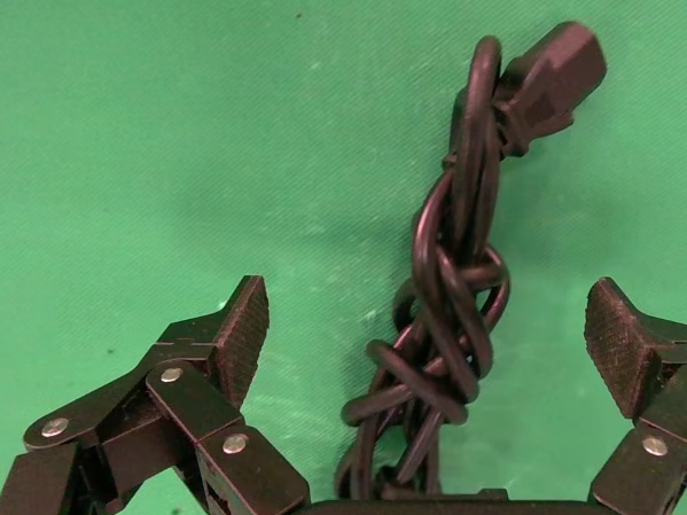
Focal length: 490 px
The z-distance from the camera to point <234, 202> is 18.7cm.
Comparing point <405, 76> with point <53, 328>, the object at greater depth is point <53, 328>.
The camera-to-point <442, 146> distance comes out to 17.0cm.
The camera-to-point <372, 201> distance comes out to 18.0cm.
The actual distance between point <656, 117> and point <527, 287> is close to 7.4cm.
